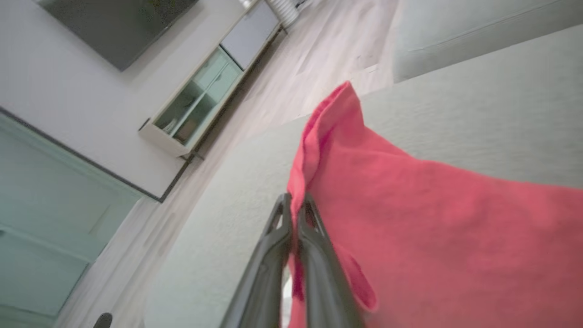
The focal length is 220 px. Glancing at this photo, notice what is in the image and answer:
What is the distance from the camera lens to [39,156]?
1745 mm

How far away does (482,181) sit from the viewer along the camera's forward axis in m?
0.129

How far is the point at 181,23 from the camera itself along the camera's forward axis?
6.899ft

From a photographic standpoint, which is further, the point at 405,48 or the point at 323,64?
the point at 323,64

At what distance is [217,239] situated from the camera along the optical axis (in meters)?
0.373

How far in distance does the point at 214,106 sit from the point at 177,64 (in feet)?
1.819

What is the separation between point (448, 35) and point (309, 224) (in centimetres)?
44.5

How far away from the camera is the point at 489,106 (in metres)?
0.196

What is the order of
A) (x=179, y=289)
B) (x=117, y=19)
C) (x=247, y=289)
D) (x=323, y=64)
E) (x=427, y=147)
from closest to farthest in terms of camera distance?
(x=247, y=289) → (x=427, y=147) → (x=179, y=289) → (x=323, y=64) → (x=117, y=19)

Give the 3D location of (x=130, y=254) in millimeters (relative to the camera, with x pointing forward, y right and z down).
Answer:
(1818, -1326, 601)

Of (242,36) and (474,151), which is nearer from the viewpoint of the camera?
(474,151)

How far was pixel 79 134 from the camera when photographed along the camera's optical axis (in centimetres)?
160.3

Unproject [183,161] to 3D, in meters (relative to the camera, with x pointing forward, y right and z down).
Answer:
(2.133, -1.034, -0.192)

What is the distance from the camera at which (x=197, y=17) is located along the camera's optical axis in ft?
7.280

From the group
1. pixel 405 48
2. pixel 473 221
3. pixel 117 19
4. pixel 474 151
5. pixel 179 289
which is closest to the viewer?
pixel 473 221

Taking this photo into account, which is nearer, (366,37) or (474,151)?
(474,151)

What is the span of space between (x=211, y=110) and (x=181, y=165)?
1.940 feet

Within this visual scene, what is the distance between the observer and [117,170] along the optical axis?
177.9cm

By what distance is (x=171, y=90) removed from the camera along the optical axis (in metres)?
2.037

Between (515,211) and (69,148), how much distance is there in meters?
2.276

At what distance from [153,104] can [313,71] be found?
1.418 m

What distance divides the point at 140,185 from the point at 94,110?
25.92 inches

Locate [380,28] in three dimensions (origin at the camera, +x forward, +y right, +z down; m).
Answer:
(1.250, 0.502, -0.870)
